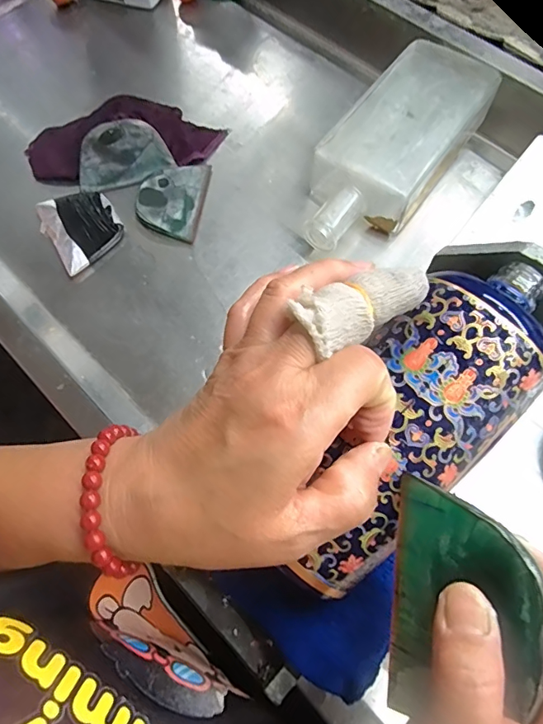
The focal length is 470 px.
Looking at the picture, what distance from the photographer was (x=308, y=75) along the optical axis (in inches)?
19.20

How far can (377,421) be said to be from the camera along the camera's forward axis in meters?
0.19

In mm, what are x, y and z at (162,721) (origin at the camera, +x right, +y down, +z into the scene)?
(-49, 161, 209)

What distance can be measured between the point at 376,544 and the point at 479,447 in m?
0.07

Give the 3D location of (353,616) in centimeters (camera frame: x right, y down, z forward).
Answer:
(4.3, 13.5, 24.8)

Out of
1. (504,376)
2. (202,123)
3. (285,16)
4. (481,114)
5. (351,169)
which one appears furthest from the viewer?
(285,16)

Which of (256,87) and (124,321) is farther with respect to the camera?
(256,87)

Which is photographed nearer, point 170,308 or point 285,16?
point 170,308

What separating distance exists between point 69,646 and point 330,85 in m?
0.51

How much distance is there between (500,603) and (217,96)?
0.49 meters

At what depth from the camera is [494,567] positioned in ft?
0.56

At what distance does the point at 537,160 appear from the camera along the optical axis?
14.57 inches

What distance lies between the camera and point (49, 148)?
0.44 metres

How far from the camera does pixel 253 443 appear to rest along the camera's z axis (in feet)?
0.54

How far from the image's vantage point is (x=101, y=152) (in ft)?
1.39

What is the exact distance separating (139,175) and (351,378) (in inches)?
13.58

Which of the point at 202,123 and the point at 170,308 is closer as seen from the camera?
the point at 170,308

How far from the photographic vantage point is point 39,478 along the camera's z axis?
0.670ft

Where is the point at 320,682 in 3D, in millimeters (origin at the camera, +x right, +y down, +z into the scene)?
(26, 167, 243)

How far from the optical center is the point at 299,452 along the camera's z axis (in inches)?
6.40

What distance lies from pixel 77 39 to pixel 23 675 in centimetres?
61.5

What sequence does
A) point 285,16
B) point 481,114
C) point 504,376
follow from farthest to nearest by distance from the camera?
1. point 285,16
2. point 481,114
3. point 504,376

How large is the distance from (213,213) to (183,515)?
1.017 ft
